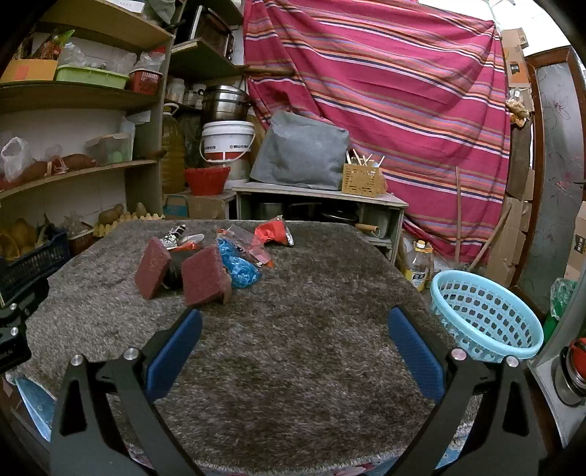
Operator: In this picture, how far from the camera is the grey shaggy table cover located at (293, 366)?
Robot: ~19.8cm
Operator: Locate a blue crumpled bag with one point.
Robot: (238, 267)
